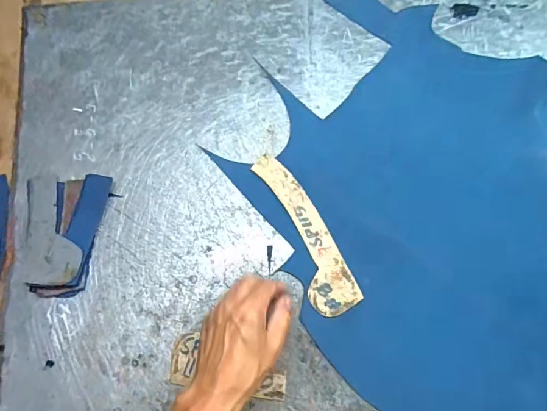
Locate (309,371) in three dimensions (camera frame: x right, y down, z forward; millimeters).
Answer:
(40, 186, 448)

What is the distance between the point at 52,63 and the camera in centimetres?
55.1

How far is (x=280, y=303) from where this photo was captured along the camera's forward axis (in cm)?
41.9

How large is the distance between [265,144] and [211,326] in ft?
0.802

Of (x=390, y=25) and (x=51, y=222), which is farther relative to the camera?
(x=390, y=25)

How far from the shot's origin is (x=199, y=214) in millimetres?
498

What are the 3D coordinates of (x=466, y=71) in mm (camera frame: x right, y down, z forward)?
(266, -184, 558)

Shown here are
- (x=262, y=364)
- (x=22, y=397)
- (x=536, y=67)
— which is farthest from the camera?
(x=536, y=67)

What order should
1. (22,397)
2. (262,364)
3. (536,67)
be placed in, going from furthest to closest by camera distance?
(536,67) → (22,397) → (262,364)

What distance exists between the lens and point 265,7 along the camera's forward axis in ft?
1.885

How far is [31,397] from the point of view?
1.441 feet

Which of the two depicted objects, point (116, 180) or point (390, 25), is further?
point (390, 25)

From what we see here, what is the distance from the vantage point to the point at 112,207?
496 millimetres

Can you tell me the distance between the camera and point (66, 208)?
1.605ft

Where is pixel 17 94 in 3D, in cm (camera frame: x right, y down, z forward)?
(-34.8, -15.1, 53.7)

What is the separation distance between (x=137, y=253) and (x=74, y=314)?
0.098m

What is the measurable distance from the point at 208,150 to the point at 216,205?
7.6cm

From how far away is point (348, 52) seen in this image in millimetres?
558

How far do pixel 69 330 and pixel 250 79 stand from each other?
38.6cm

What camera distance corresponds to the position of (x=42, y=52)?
0.554 metres

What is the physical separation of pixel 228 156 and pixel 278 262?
0.493 ft

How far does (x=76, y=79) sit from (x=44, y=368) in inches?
14.59

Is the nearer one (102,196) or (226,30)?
(102,196)
